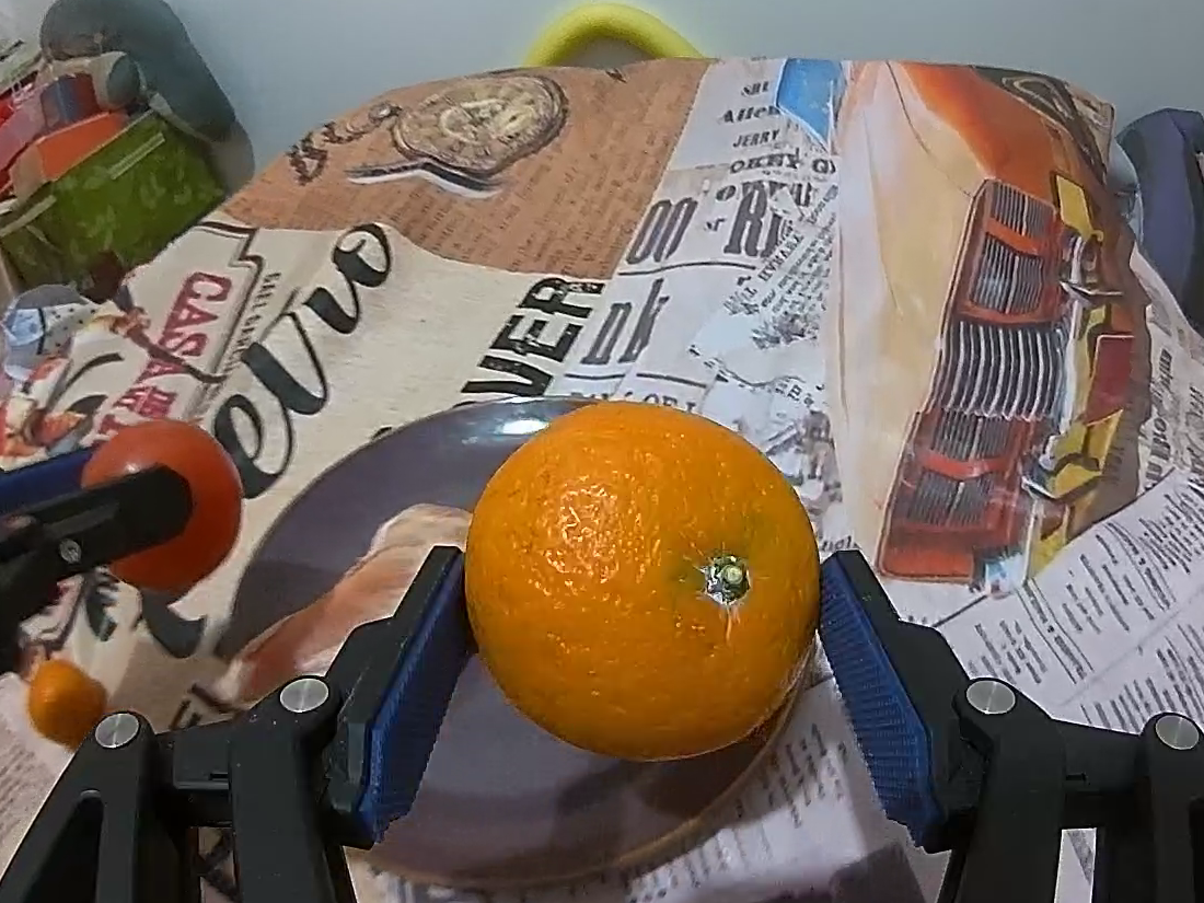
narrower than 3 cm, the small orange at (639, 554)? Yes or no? No
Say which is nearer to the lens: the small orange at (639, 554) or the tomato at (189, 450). The small orange
